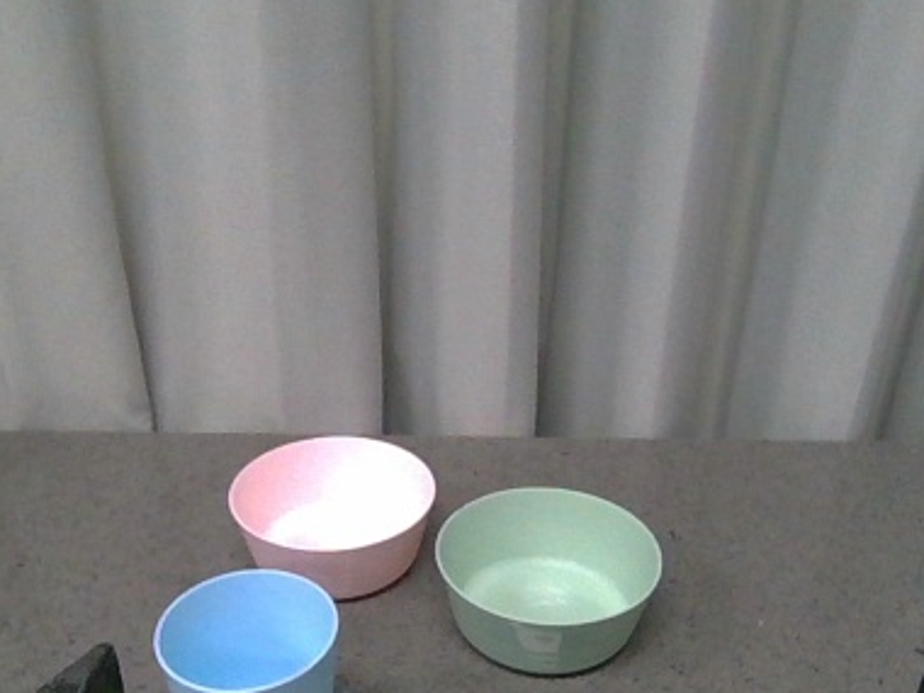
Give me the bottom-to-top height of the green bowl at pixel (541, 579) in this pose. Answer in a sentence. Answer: As it sits, the green bowl at pixel (541, 579) is 1.8 in tall.
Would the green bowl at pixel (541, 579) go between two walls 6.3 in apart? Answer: Yes
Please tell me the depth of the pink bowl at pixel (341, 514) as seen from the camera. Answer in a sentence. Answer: As far as I can tell, the pink bowl at pixel (341, 514) is 24.2 in from the camera.
